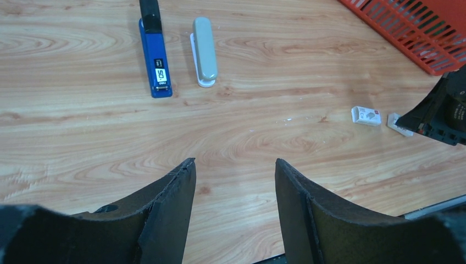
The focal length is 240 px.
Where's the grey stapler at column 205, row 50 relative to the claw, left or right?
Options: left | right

left

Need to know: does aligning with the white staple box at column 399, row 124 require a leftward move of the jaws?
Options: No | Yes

No

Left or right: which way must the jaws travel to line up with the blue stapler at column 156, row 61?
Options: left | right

left

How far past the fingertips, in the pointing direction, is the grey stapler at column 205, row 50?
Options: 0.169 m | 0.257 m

0.257 m

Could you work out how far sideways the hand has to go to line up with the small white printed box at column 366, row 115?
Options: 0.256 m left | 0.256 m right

0.256 m right

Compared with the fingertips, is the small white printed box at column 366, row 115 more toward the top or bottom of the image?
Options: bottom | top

top

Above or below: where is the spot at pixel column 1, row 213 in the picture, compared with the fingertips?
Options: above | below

below

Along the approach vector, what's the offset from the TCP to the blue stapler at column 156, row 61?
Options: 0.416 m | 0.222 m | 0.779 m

0.222 m

